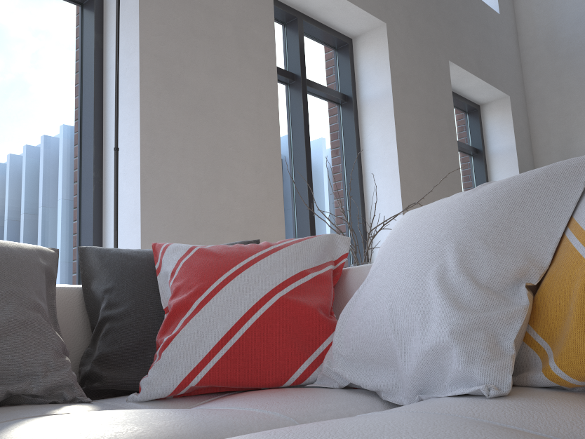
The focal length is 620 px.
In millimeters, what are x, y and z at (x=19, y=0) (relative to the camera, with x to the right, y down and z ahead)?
(-1398, -1124, 3200)

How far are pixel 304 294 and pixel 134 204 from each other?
1789 mm

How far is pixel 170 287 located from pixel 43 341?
0.31 m

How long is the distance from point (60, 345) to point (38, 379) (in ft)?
0.32

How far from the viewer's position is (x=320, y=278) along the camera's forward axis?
1481 mm

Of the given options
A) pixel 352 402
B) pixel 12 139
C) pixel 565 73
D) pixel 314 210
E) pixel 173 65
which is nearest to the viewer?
pixel 352 402

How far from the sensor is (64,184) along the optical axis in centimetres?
320

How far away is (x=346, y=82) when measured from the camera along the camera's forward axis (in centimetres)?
513

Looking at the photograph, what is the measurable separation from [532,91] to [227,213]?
192 inches

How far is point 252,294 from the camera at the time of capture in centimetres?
138

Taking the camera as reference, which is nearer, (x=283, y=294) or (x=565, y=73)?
(x=283, y=294)

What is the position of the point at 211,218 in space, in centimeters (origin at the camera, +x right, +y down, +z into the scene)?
(-43, -1, 328)

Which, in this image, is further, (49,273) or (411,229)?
(49,273)

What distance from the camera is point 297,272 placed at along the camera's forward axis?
146 cm

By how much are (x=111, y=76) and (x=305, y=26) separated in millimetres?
2021

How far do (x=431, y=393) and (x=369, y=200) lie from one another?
3.92 meters

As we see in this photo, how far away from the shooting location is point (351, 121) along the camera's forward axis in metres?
5.05

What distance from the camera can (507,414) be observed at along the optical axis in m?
0.79

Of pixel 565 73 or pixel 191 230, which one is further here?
pixel 565 73

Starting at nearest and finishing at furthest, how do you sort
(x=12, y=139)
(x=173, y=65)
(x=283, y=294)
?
1. (x=283, y=294)
2. (x=12, y=139)
3. (x=173, y=65)

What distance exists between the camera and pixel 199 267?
4.81 ft

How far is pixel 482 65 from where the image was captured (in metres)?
6.26

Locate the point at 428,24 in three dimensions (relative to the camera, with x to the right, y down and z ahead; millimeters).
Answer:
(1206, -1721, 5532)
